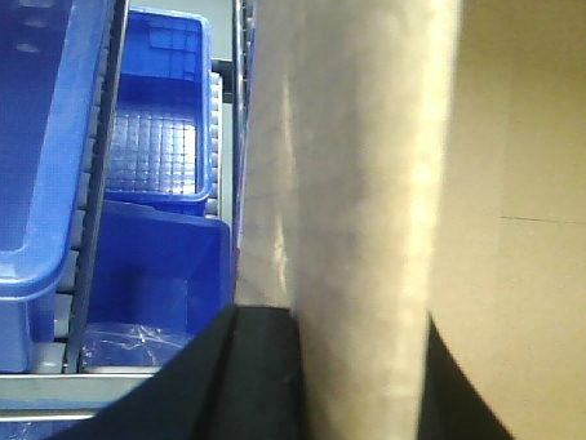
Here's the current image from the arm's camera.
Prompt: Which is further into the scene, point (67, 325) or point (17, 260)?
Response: Point (67, 325)

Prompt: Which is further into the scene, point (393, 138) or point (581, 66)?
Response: Point (581, 66)

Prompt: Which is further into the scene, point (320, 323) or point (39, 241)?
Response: Point (39, 241)

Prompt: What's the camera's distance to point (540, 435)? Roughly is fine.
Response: ~13 inches

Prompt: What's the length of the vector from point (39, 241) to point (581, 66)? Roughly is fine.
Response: ~12 inches

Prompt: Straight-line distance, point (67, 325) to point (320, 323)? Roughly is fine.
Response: ~17 inches

